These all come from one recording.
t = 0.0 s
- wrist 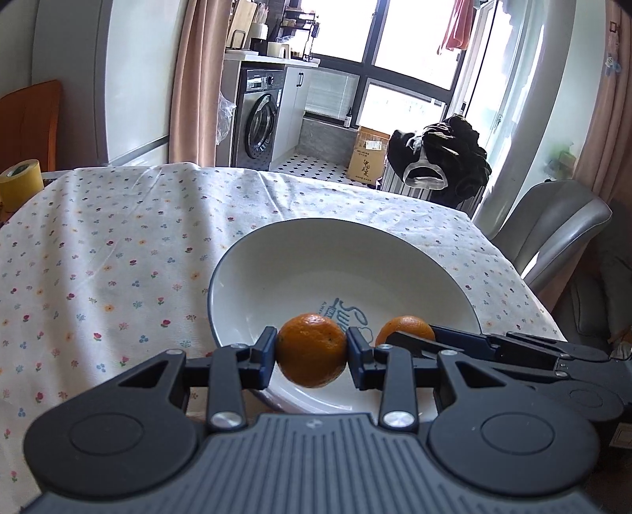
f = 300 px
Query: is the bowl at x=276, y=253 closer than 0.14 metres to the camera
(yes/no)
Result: No.
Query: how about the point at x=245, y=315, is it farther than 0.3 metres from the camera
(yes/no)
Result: No.
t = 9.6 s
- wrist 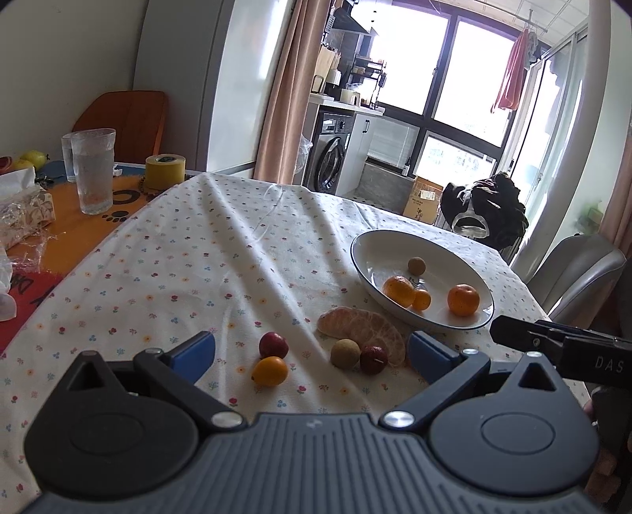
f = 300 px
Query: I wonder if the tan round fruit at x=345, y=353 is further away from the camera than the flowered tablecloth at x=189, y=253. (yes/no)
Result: No.
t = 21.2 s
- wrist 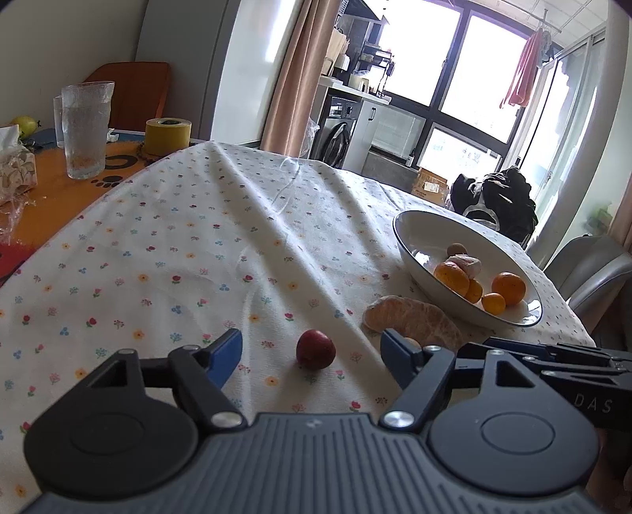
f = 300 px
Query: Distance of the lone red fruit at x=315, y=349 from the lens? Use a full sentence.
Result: The lone red fruit at x=315, y=349 has a depth from the camera of 0.171 metres.
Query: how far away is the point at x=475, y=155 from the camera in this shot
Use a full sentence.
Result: In camera coordinates, the point at x=475, y=155 has a depth of 2.373 metres.
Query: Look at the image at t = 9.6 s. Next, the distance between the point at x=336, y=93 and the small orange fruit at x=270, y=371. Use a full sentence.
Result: The estimated distance from the small orange fruit at x=270, y=371 to the point at x=336, y=93 is 2.106 metres.
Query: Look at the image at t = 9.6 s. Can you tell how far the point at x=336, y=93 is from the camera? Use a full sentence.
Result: In camera coordinates, the point at x=336, y=93 has a depth of 1.855 metres.
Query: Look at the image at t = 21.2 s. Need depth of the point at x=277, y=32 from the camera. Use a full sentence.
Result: The picture puts the point at x=277, y=32 at a depth of 0.857 metres.
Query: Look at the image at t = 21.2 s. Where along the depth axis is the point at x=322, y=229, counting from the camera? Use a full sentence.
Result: The point at x=322, y=229 is at a depth of 0.332 metres.
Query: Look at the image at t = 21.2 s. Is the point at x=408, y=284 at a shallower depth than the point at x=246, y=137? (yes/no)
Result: Yes.
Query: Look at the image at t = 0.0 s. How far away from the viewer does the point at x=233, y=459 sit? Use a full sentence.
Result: The camera's distance to the point at x=233, y=459 comes out to 0.046 metres.
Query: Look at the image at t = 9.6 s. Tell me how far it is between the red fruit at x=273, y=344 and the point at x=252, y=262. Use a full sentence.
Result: The direct distance between the red fruit at x=273, y=344 and the point at x=252, y=262 works out to 0.129 metres.
